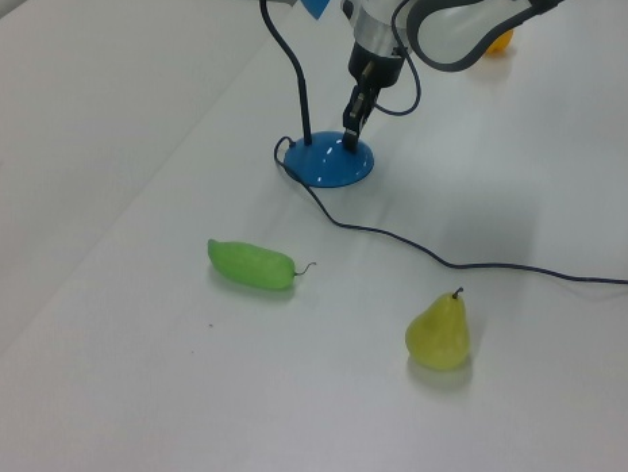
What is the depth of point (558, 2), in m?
0.911
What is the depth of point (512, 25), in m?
0.935
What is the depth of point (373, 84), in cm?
113.1
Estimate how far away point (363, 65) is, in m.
1.119
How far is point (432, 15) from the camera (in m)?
0.950
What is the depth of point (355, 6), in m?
1.114
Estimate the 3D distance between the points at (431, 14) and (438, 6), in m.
0.012
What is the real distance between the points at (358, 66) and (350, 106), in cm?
7.7
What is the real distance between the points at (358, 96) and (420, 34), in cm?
20.1
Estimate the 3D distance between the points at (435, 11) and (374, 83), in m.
0.199
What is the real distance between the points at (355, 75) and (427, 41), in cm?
18.9
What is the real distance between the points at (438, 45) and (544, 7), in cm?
12.5
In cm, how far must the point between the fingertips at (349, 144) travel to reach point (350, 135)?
2.8
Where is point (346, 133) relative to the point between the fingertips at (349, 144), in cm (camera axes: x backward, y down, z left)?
2.7, -1.4, 0.5
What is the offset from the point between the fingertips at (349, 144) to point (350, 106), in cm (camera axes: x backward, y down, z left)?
5.9, -5.1, 0.0
